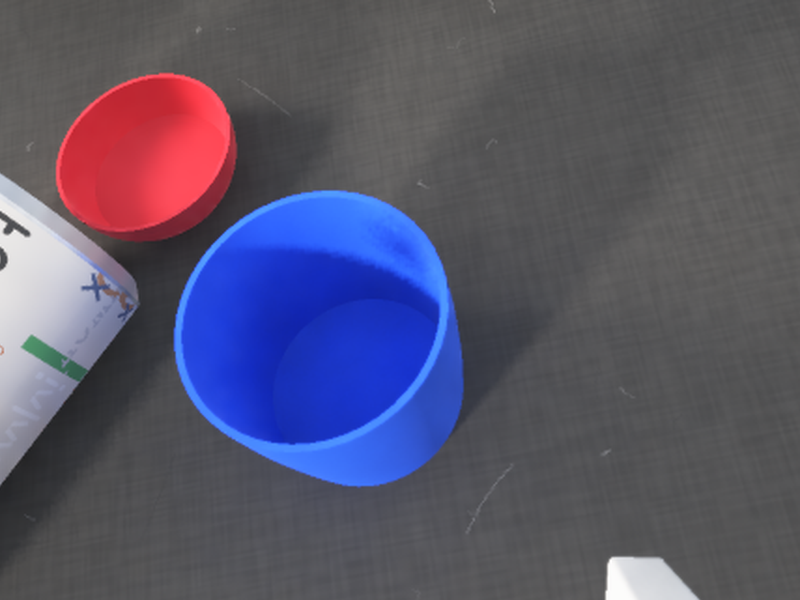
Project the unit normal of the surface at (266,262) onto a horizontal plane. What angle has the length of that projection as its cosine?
Approx. 4°.

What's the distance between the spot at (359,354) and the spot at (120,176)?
Approx. 9.8 cm.

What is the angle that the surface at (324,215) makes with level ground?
Approx. 88°.

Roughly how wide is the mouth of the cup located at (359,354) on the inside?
Approx. 5.5 cm.

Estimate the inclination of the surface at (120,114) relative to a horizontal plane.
Approx. 70°.

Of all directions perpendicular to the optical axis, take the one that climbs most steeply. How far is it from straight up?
Approx. 62°.

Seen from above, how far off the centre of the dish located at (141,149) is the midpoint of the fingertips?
Approx. 14.4 cm.

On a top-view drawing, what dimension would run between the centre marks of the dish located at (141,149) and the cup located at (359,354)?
Approx. 9.4 cm.

